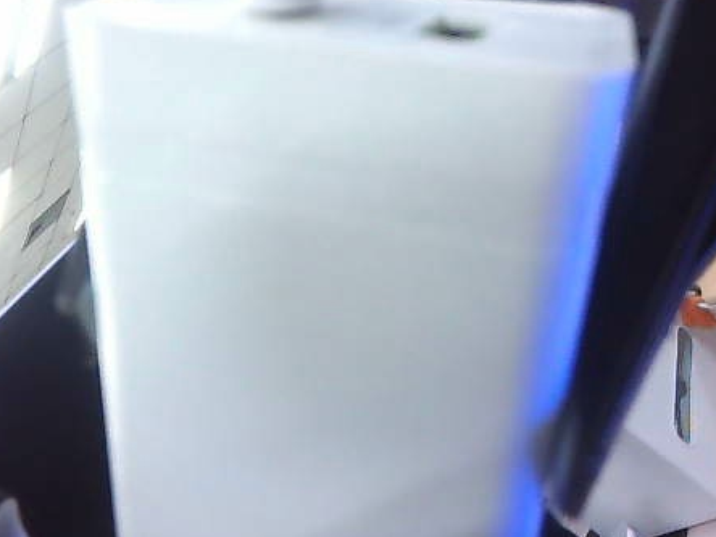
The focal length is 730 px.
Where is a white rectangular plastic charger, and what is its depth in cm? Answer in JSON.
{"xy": [344, 200], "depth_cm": 5.6}
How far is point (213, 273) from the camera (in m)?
0.062
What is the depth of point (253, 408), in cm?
6.7
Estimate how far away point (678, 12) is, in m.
0.077
